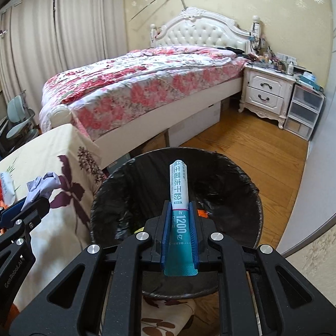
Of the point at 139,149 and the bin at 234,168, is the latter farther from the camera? no
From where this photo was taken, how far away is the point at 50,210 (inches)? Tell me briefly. The camera sees the point at 50,210 at a depth of 6.5 in.
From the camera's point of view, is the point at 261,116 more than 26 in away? yes
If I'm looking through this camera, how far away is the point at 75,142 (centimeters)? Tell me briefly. The point at 75,142 appears at a camera distance of 31.5 cm.
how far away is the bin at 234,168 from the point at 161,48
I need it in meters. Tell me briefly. Taking depth into account, the point at 161,48 and the bin at 234,168 are 1.822 m apart.
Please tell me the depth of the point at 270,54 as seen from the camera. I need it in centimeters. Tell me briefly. The point at 270,54 has a depth from the camera of 116.0 cm.
